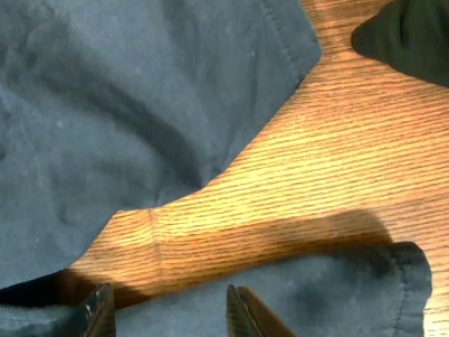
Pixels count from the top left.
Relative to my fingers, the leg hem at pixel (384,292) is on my right.
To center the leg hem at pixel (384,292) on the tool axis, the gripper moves 9 cm to the right and 5 cm down.
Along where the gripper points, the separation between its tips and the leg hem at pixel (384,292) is 5 cm.
